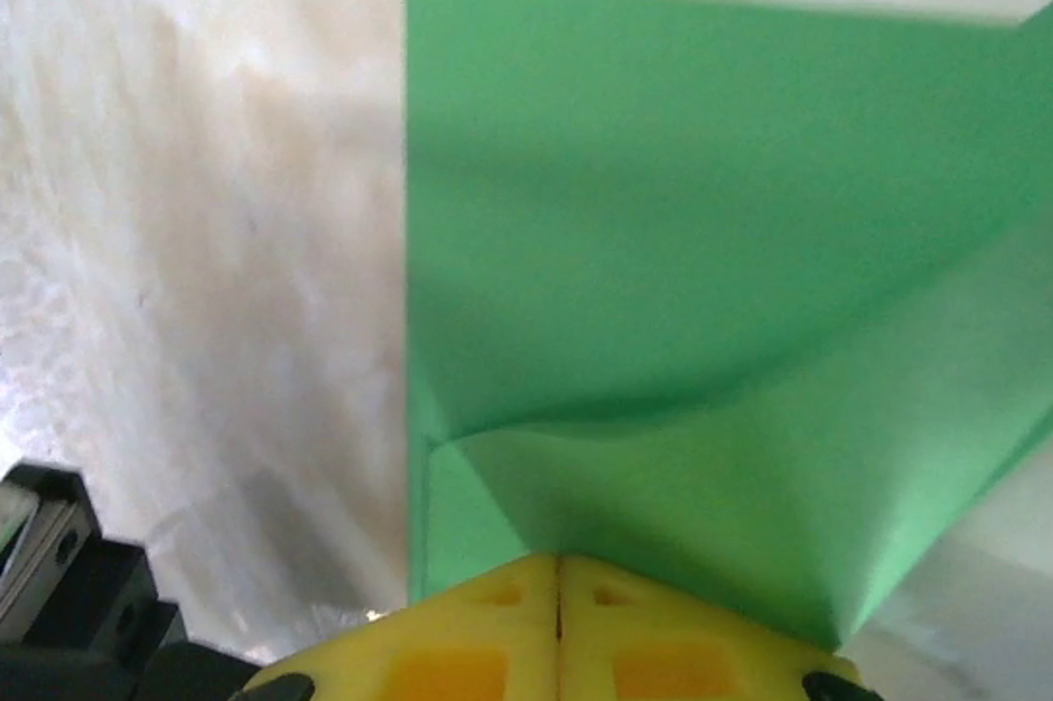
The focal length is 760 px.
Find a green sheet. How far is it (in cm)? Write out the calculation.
Location: (768, 275)
Edge pixels: (788, 7), (794, 631)
Span in the image = sqrt((794 - 788)^2 + (631 - 7)^2) = 624 px
Actual span: about 5.6 cm
Distance = focal length * actual span / span in the image = 760 * 5.6 / 624 = 6.8 cm
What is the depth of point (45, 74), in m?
0.196
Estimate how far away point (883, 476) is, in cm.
6.3
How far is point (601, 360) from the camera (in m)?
0.082
